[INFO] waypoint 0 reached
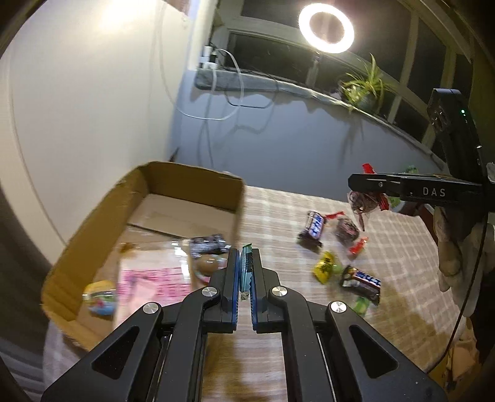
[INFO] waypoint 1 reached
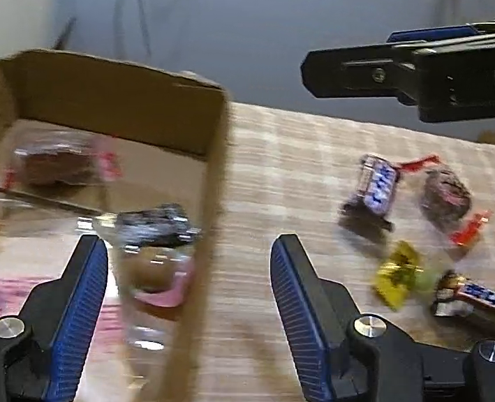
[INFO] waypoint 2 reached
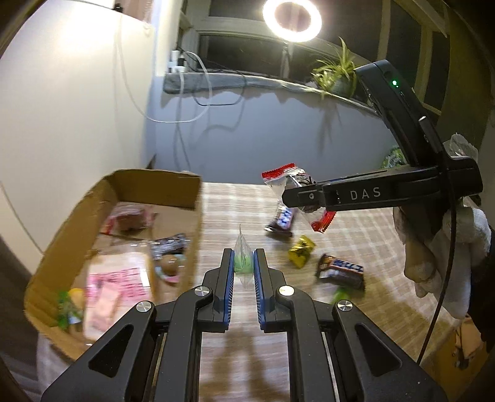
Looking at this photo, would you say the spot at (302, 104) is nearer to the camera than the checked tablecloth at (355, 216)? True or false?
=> false
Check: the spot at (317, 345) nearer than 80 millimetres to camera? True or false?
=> true
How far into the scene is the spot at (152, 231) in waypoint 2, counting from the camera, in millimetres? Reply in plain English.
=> The picture puts the spot at (152, 231) in waypoint 2 at a depth of 247 millimetres.
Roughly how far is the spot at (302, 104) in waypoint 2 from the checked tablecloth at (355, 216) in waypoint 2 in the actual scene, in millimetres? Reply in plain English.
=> Straight-line distance, the spot at (302, 104) in waypoint 2 to the checked tablecloth at (355, 216) in waypoint 2: 520 millimetres.
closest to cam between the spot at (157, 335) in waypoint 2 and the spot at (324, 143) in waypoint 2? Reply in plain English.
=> Of the spot at (324, 143) in waypoint 2 and the spot at (157, 335) in waypoint 2, the one nearer the lens is the spot at (157, 335) in waypoint 2.
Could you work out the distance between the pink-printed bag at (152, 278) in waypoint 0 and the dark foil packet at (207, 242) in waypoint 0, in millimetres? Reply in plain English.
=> Straight-line distance, the pink-printed bag at (152, 278) in waypoint 0 to the dark foil packet at (207, 242) in waypoint 0: 90 millimetres.
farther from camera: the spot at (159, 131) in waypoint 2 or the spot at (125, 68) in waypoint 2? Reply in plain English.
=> Comparing the spot at (159, 131) in waypoint 2 with the spot at (125, 68) in waypoint 2, the object at greater depth is the spot at (159, 131) in waypoint 2.
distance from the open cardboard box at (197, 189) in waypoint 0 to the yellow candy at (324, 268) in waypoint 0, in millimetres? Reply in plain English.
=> The yellow candy at (324, 268) in waypoint 0 lies at a distance from the open cardboard box at (197, 189) in waypoint 0 of about 223 millimetres.
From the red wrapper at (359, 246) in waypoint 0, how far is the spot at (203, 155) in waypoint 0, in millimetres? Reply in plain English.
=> Measured in 3D, the distance from the red wrapper at (359, 246) in waypoint 0 to the spot at (203, 155) in waypoint 0 is 675 millimetres.
